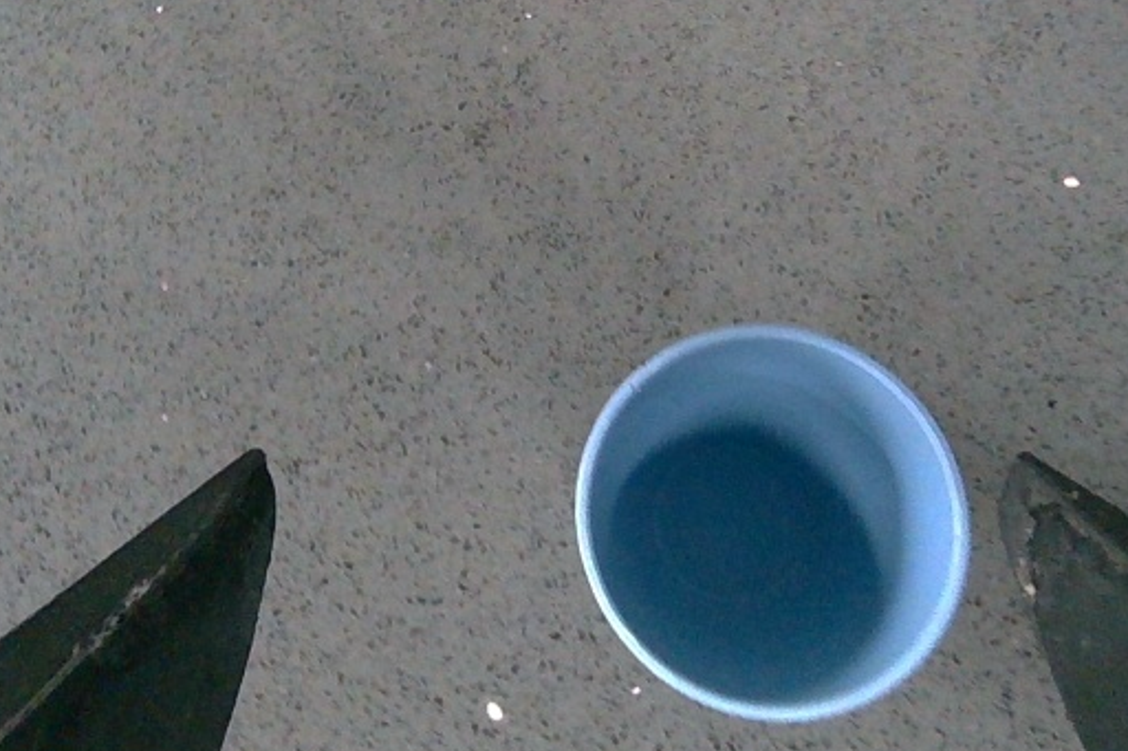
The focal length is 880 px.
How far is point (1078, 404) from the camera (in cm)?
27.3
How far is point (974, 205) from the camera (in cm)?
29.7
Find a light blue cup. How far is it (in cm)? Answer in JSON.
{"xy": [776, 518], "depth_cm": 27.0}
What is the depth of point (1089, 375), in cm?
27.5
